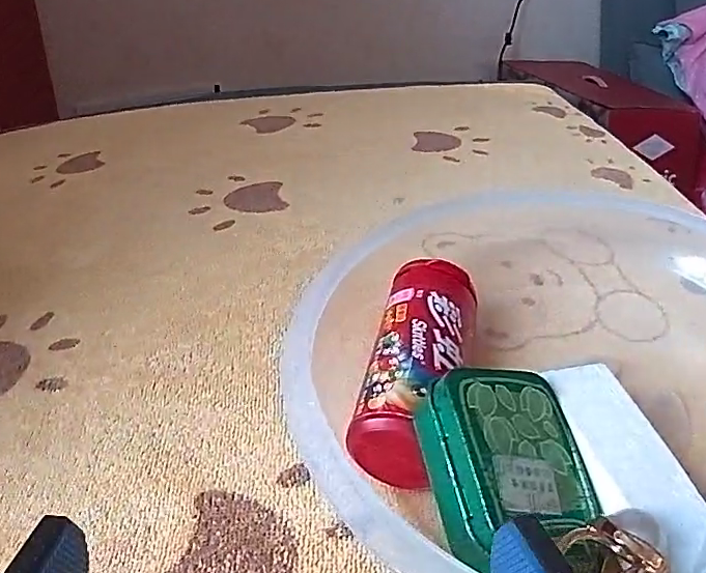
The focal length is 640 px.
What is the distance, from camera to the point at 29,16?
1.364m

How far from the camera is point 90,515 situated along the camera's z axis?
0.177 meters

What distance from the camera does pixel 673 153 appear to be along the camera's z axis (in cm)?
129.2

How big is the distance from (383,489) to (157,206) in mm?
240

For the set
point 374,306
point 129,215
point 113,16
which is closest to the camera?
point 374,306

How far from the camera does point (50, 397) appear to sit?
22.4 centimetres

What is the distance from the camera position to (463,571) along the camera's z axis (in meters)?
0.123

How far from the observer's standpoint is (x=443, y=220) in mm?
267

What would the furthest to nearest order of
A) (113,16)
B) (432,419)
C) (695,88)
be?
1. (113,16)
2. (695,88)
3. (432,419)

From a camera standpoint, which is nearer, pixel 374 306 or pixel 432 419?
pixel 432 419

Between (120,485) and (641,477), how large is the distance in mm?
158

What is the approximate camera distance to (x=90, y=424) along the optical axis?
21.2 centimetres

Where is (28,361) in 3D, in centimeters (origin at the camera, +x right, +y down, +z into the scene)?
(-13.6, 2.9, 24.3)

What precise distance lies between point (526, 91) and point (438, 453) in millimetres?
476

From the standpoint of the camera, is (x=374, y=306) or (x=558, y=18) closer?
(x=374, y=306)

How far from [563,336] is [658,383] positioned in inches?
1.74

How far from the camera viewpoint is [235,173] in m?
0.395

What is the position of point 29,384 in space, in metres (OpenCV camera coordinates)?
(-0.129, 0.038, 0.231)

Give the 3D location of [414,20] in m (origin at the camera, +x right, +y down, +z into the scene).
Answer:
(0.173, -0.713, 1.605)

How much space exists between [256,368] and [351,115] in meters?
0.300

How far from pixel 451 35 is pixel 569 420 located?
5.390ft

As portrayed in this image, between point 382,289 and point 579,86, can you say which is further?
point 579,86

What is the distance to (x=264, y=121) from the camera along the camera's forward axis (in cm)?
47.9
